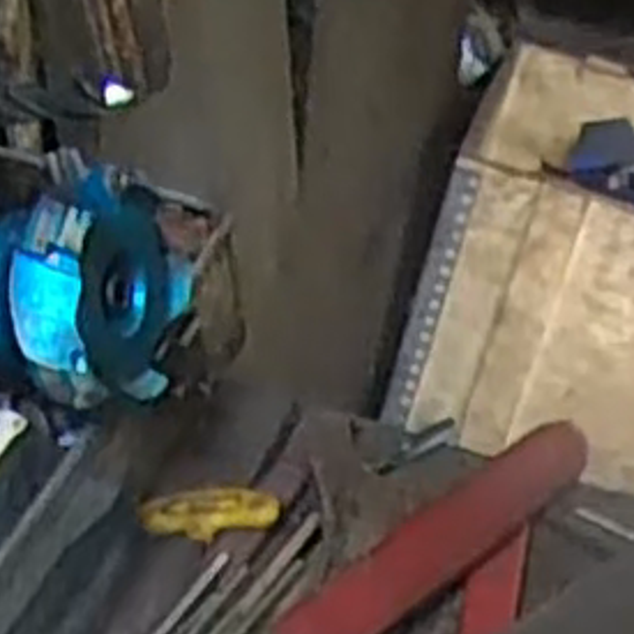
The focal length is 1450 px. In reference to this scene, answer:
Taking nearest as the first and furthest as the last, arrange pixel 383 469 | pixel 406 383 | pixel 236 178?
pixel 383 469, pixel 236 178, pixel 406 383

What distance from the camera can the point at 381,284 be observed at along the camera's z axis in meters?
1.204

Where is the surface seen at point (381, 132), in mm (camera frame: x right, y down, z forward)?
(47, -135, 1056)

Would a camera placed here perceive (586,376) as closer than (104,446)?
No

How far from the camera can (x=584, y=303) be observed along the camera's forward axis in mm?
1233

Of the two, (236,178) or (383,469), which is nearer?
(383,469)

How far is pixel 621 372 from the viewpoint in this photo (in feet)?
4.122

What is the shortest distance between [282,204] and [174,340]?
1.166ft

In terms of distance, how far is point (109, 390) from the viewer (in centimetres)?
48.7

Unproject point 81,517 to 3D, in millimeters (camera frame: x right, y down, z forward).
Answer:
(-79, 67, 502)

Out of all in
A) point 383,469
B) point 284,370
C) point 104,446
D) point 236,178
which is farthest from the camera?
point 284,370

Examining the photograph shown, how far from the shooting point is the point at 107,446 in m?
0.535

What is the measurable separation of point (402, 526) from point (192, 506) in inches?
3.29

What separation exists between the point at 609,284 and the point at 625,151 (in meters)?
0.245

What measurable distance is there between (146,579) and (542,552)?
150 millimetres

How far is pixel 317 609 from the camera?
0.530 metres

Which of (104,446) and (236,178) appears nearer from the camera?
(104,446)

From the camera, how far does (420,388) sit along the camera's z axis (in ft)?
4.375

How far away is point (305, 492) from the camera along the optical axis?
0.575 metres

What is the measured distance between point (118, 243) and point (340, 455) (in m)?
0.138

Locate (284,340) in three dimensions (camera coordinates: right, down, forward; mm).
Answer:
(-25, 17, 1133)

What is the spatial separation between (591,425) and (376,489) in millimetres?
746

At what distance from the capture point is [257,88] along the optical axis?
81.6 cm
